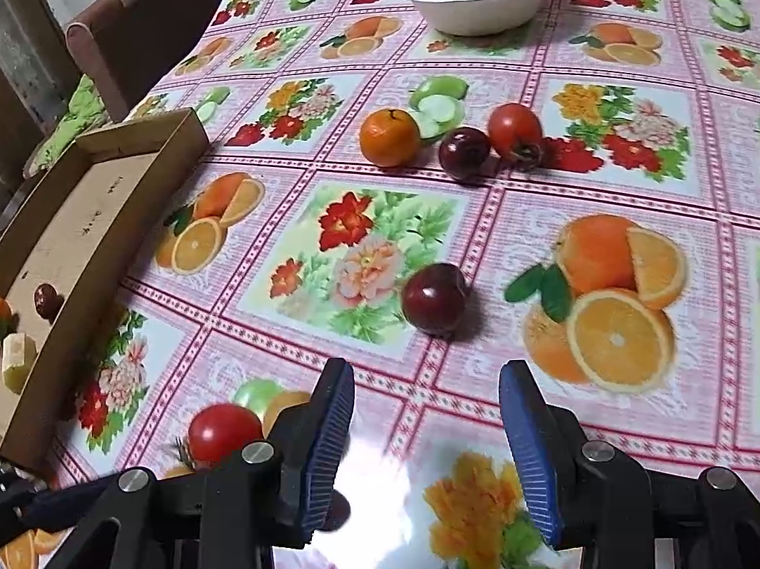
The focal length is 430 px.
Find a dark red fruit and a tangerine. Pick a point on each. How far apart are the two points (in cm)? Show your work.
Dark red fruit: pixel (436, 294), depth ≈ 17.0 cm
Tangerine: pixel (389, 132), depth ≈ 23.5 cm
Gap across the image ≈ 8.8 cm
Depth gap = 23.5 − 17.0 = 6.5 cm
Distance = √(gap across the image² + depth gap²) = √(8.8² + 6.5²) = 10.9 cm
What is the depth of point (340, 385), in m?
0.103
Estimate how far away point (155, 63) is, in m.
1.157
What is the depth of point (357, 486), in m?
0.146
